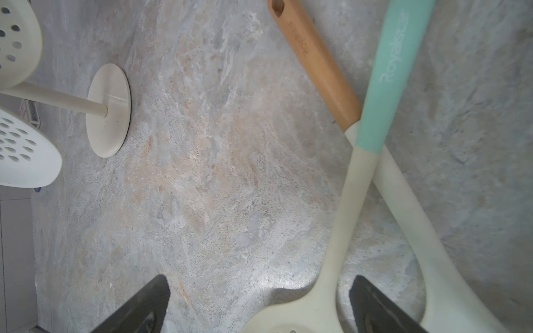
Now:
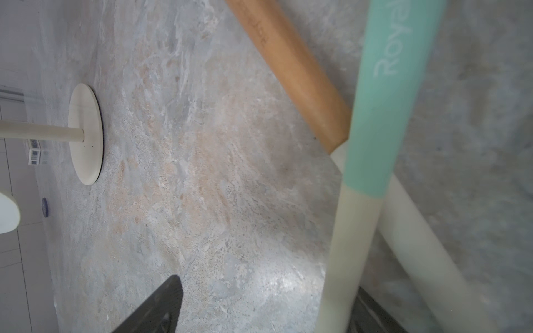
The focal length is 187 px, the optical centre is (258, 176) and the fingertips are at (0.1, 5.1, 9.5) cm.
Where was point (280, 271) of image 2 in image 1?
[298, 219]
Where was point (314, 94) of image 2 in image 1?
[338, 90]
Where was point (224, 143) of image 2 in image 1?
[259, 124]
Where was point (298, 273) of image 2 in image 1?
[312, 219]
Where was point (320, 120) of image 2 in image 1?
[341, 108]
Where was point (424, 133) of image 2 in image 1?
[403, 122]
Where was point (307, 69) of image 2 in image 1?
[335, 74]
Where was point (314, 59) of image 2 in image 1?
[339, 69]
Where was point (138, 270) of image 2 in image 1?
[157, 234]
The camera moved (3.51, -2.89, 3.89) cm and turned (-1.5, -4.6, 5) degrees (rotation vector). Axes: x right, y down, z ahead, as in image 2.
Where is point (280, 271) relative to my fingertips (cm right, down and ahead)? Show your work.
Match in image 1: (298, 219)
Lens distortion: small
With the camera's turn undone = (298, 219) rotated by (1.5, 4.6, -5) degrees = (317, 210)
Disparity in y = 210 - 271 = -61 px
Pixels from centre = 210 - 176 = 34 px
Depth = (focal length · move down - pixels from centre · move ahead) / disparity = (187 · (-2.89) - 34 · 3.89) / (-61) = (-540.43 - 132.26) / (-61) = -672.69 / (-61) = 11.0 cm
Right of the camera ≈ 1.3 cm
Down from the camera ≈ 5.2 cm
From the fingertips = (right, down, depth) - fingertips = (1.3, 5.2, 11.0) - (0.1, 5.1, 9.5) = (1.2, 0.1, 1.5) cm
Would the fingertips close on that exact spot? maybe
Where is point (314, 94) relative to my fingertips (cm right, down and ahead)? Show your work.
Match in image 1: (338, 90)
Lens distortion: small
With the camera's turn undone = (338, 90) rotated by (1.5, 4.6, -5) degrees = (349, 73)
Disparity in x = 349 - 314 = 35 px
Pixels from centre = 349 - 258 = 91 px
Depth = (focal length · move right - pixels from centre · move ahead) / disparity = (187 · 3.51 - 91 · 3.89) / 35 = (656.37 - 353.99) / 35 = 302.38 / 35 = 8.6 cm
Right of the camera ≈ 2.6 cm
Down from the camera ≈ -3.5 cm
From the fingertips = (right, down, depth) - fingertips = (2.6, -3.5, 8.6) - (0.1, 5.1, 9.5) = (2.5, -8.6, -0.9) cm
Would the fingertips close on that exact spot? no
